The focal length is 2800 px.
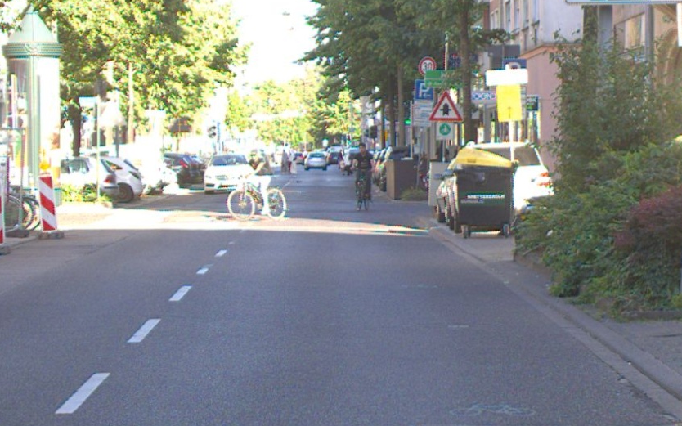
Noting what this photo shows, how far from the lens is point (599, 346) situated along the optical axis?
21722 mm

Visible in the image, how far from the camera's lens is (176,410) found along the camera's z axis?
53.1ft

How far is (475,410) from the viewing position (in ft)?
53.8

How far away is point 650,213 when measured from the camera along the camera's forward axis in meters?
28.3

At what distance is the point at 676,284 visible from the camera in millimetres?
24991

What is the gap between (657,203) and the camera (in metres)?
25.8

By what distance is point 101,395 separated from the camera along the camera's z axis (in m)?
17.2

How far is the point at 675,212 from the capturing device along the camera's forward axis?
25431mm
